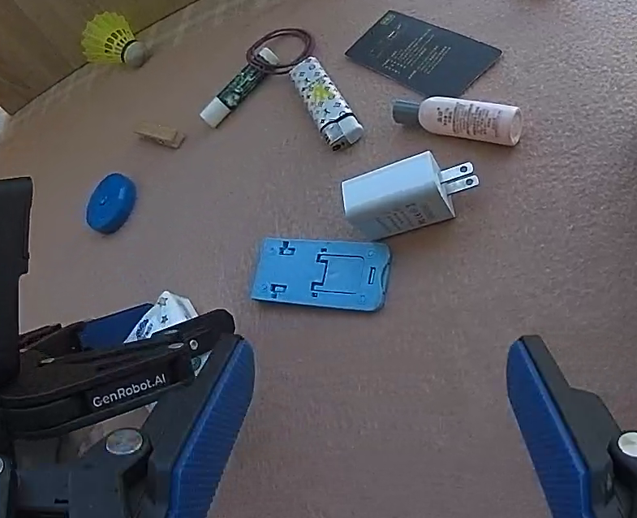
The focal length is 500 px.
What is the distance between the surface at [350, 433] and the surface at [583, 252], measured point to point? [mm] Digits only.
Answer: 141
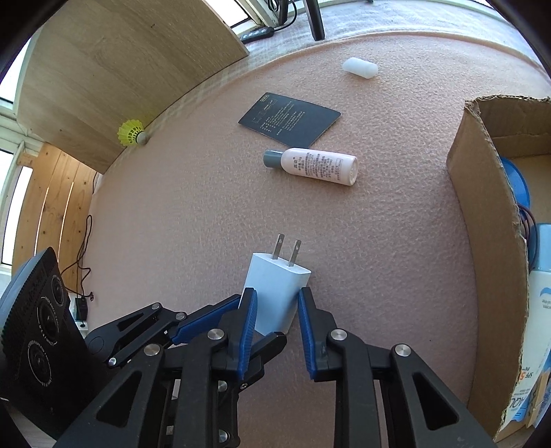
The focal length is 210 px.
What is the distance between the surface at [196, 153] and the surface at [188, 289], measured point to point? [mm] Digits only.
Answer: 156
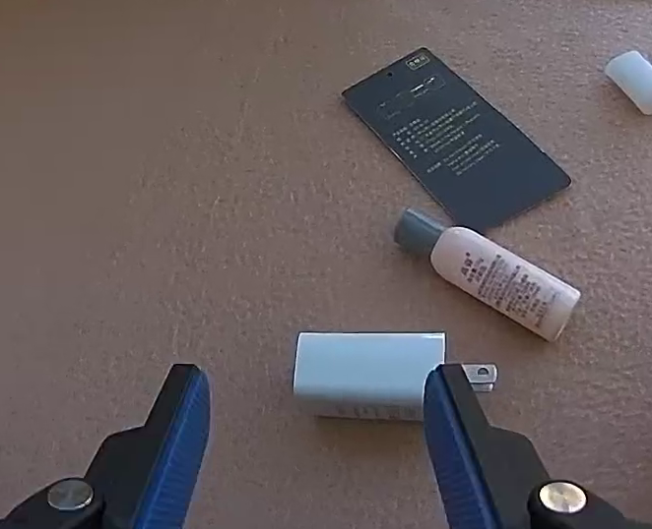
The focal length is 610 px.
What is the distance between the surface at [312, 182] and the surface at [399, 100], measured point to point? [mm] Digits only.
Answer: 55
